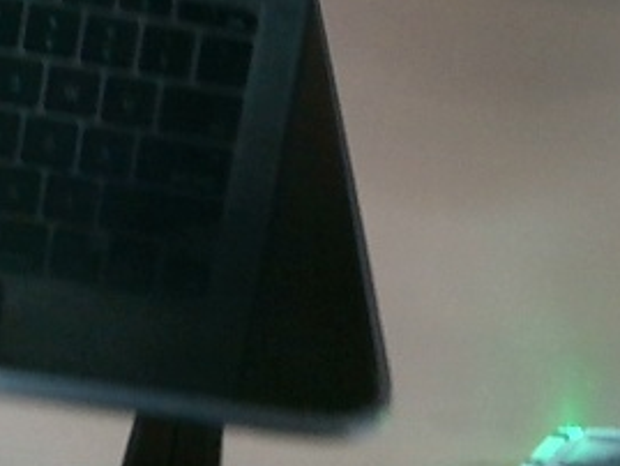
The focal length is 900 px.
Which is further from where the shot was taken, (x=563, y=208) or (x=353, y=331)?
(x=563, y=208)

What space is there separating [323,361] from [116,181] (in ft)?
0.201

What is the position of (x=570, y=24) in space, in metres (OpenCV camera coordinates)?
(0.092, -0.074, 0.317)

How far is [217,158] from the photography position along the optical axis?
192mm

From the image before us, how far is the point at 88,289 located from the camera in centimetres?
15.6

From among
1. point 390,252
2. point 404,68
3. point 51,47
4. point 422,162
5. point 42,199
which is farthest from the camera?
point 390,252

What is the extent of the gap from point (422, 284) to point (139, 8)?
0.778 ft

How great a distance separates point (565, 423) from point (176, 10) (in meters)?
0.390

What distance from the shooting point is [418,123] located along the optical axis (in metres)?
0.355

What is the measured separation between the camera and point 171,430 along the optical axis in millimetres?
147

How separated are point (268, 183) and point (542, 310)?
0.983 ft

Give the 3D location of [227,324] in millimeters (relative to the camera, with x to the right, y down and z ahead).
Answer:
(-14, 15, 155)

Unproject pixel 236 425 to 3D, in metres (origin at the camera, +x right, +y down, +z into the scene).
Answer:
(-0.012, 0.029, 0.142)

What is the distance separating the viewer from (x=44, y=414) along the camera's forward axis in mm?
543

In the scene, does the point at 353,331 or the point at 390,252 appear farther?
the point at 390,252

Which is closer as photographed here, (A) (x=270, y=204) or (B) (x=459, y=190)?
(A) (x=270, y=204)

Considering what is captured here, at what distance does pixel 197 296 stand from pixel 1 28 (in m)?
0.107

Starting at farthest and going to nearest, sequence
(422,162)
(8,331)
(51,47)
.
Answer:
(422,162)
(51,47)
(8,331)

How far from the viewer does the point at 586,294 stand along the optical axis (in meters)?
0.445

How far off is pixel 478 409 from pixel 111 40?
1.220 ft

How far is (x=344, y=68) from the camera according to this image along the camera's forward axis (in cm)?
33.2

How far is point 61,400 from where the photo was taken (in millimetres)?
142

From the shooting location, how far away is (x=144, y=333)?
15.0 cm
